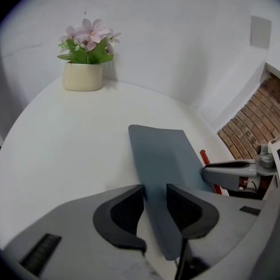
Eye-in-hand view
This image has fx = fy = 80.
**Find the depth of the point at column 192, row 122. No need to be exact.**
~33 cm

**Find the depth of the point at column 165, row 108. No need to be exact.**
~32 cm

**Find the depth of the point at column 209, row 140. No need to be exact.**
~29 cm

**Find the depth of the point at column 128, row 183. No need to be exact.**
~11 cm

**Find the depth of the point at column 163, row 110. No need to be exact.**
~30 cm

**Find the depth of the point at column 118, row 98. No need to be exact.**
~25 cm

